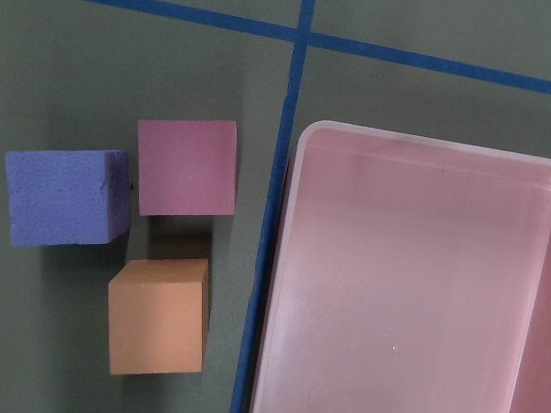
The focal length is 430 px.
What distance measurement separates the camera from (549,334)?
0.349 meters

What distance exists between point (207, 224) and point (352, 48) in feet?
0.576

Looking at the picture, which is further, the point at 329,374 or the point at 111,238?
the point at 329,374

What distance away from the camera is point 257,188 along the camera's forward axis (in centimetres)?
33.7

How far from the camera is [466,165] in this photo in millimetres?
337

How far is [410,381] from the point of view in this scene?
366 millimetres

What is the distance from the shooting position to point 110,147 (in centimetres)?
32.4

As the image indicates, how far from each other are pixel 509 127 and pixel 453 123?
0.047 m

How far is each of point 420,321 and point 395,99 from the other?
0.596 feet

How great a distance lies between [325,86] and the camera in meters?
0.332

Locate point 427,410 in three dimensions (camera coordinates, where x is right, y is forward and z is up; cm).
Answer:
(12.9, 37.1, -17.4)

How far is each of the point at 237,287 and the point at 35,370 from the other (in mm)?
171

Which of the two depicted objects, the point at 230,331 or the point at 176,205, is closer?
the point at 176,205

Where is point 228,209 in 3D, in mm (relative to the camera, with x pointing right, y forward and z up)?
(-30, 279, -2)

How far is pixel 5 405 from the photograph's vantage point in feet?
1.122

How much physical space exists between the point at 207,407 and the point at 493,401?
0.244m

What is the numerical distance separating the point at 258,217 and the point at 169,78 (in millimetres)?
125

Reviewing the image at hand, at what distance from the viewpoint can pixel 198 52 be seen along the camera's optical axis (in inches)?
12.60

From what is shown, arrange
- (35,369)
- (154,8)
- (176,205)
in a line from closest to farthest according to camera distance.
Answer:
(176,205) → (154,8) → (35,369)

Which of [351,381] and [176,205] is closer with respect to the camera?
[176,205]

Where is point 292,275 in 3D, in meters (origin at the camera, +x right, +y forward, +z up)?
(0.013, 0.344, -0.055)

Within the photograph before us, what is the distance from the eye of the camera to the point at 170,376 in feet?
1.152

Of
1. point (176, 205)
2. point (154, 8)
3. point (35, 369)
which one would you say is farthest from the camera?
point (35, 369)
